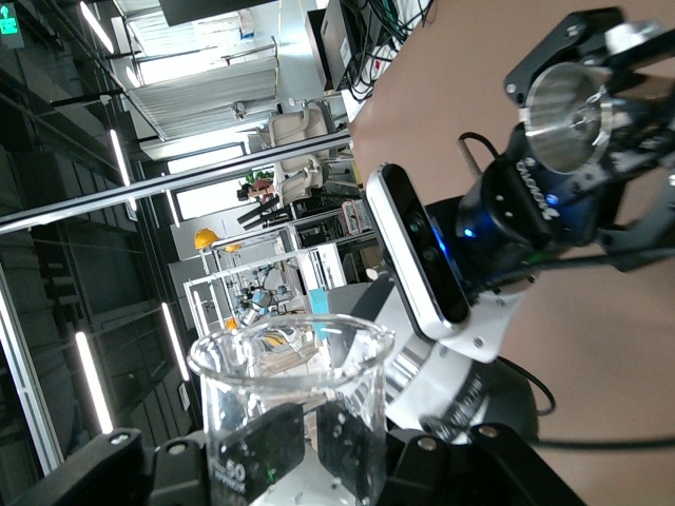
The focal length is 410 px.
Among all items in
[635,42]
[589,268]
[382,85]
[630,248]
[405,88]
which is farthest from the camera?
[382,85]

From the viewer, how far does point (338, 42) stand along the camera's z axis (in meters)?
1.079

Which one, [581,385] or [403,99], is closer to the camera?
[581,385]

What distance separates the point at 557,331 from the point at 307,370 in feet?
1.975

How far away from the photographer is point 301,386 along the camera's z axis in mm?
91

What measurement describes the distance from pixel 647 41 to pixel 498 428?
16.3 cm

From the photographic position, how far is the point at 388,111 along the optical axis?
3.265 ft

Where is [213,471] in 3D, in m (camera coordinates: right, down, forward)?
(-0.030, 0.052, 0.098)

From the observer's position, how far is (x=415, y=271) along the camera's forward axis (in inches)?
7.71

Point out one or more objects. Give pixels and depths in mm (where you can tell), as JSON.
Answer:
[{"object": "beaker", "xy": [290, 391]}, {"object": "steel cup", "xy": [564, 100], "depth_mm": 172}]

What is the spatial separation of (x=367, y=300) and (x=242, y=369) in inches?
5.54

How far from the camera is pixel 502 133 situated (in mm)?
605

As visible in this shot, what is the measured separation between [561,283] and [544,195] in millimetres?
438

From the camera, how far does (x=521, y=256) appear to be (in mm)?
208

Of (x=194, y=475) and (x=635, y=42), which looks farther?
(x=635, y=42)

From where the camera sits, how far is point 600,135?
164 millimetres

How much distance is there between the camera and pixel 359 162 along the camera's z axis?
1.352 m

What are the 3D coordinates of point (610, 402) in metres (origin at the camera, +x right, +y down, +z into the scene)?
(0.366, 0.200, 0.548)
